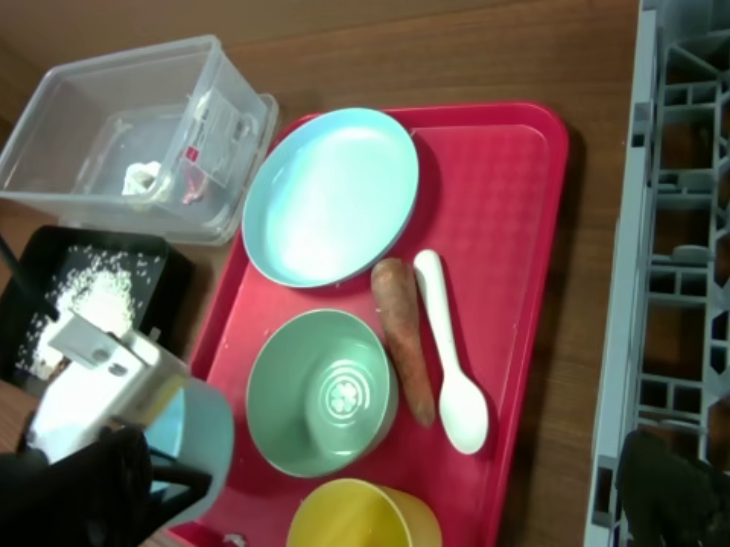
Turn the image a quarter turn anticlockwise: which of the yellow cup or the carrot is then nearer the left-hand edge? The carrot
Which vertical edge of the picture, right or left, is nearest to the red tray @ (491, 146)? Right
